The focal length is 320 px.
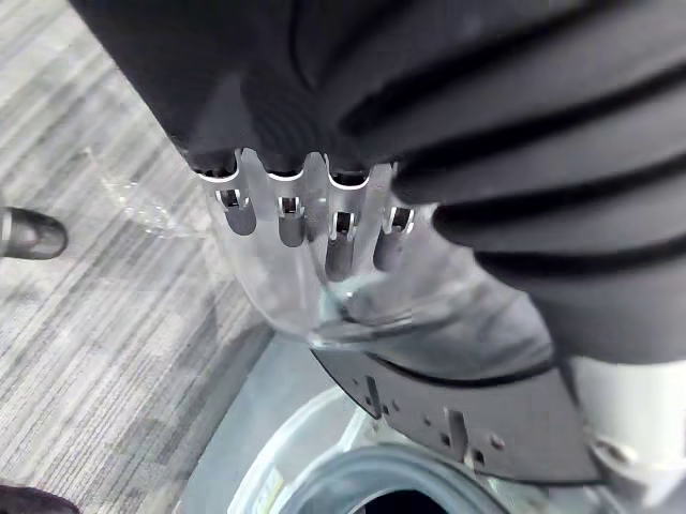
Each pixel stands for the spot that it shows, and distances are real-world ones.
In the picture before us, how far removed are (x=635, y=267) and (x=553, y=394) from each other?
11.5 cm

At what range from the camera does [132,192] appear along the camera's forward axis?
0.525m

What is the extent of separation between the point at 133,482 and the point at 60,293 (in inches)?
13.62

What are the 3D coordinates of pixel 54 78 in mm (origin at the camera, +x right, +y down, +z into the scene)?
(-431, -275, 467)

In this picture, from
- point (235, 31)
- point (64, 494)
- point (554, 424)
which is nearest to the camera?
point (235, 31)

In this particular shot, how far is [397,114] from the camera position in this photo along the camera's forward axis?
0.063 meters

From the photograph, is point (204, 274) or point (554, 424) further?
point (204, 274)

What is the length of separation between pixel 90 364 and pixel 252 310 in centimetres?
26.2

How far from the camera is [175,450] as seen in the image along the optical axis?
1.907ft

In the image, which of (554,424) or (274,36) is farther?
(554,424)

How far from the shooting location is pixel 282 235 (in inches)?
6.88

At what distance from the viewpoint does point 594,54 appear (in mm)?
42

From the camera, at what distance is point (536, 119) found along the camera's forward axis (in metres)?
0.053

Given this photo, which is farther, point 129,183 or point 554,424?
point 129,183

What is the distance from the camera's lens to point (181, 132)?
0.087 meters

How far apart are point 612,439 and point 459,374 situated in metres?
0.083

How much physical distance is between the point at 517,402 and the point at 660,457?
6.1cm

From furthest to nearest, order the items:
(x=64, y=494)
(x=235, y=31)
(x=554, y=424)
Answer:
(x=64, y=494), (x=554, y=424), (x=235, y=31)

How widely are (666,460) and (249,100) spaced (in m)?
0.178

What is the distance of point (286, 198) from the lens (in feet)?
0.466

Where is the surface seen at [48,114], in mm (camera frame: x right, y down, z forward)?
(-438, -223, 468)

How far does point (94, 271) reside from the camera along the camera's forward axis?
51.1 centimetres

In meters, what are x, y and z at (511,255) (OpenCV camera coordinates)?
(0.041, -0.003, 0.083)
